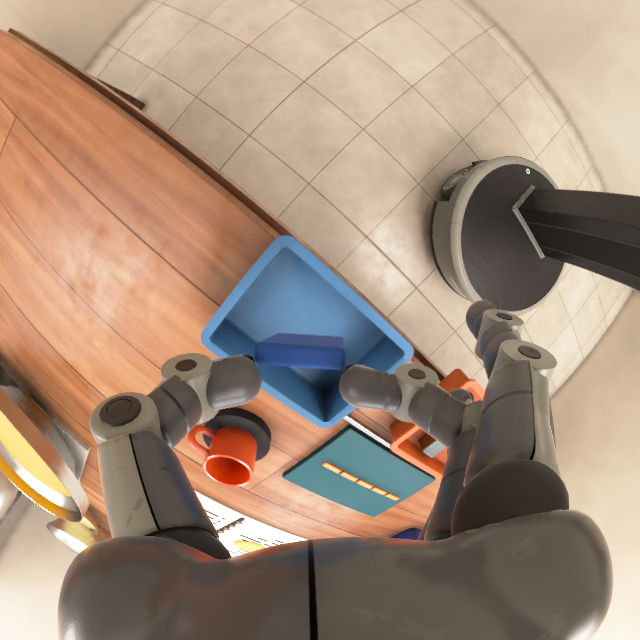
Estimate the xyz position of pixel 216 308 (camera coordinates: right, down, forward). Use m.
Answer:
(-0.125, -0.014, 0.331)

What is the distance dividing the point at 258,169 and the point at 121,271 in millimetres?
813

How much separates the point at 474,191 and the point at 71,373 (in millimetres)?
1117

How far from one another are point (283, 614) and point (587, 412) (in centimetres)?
203.6

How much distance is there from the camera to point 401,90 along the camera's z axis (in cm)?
83.5

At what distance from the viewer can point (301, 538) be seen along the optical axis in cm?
53.7

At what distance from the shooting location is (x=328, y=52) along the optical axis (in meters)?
0.77

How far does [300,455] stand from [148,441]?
394mm

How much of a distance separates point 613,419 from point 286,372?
1.89 m

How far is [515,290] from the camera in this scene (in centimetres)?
88.0

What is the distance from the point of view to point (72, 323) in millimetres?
329

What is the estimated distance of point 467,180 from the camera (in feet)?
2.48

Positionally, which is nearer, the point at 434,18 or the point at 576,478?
the point at 434,18

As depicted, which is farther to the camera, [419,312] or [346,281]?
[419,312]

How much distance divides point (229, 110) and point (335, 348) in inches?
44.49

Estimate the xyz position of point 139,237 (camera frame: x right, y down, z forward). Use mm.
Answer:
(-220, -101, 293)

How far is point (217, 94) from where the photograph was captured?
0.82 m

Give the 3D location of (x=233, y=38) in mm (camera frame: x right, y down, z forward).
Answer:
(-347, -1129, 718)

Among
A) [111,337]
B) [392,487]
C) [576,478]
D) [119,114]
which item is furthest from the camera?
[576,478]

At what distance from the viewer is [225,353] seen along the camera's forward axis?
0.921 ft

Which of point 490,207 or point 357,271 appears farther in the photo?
point 357,271

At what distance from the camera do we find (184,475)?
0.07 metres

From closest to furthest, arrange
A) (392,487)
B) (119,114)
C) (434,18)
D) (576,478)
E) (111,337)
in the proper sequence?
(119,114), (111,337), (392,487), (434,18), (576,478)
